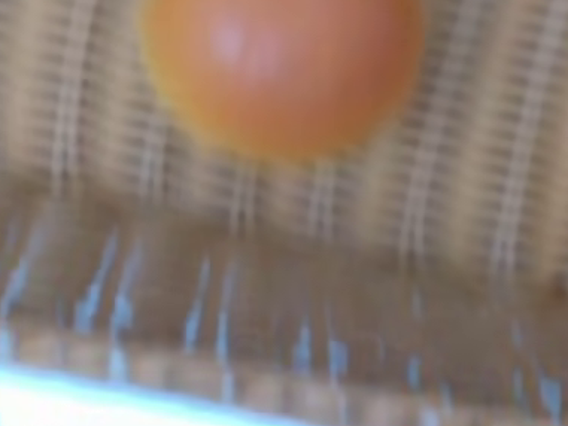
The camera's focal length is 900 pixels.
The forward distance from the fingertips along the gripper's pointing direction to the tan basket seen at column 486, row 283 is 11.1 cm.
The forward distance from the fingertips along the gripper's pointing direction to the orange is 8.8 cm.
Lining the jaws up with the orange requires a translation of 0.8 cm to the left and 2.5 cm up.
